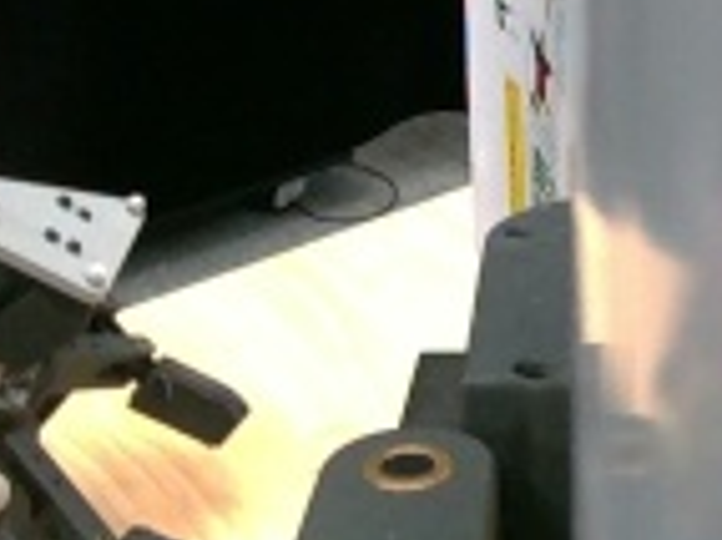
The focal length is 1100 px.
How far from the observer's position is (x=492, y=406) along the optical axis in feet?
0.30

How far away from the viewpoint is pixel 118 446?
495 mm

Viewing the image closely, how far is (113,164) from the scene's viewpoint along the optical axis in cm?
155.6

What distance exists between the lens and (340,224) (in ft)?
6.18

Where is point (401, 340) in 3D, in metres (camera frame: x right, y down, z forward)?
(0.022, 0.034, 0.539)

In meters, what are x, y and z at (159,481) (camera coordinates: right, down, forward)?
(-0.078, 0.085, 0.472)

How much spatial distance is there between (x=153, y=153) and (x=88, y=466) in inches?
44.75

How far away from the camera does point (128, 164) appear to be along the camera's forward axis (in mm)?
1568

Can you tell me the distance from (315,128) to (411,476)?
163.3cm

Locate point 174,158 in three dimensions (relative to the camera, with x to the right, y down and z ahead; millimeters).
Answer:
(-249, -156, 1601)

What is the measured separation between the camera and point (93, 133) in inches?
59.76

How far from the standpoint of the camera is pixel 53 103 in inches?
57.71

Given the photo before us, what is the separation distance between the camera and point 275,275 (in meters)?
0.60

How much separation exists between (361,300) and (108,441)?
14.0 centimetres

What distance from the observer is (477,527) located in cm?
7.7

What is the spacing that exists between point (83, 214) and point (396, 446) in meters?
0.29
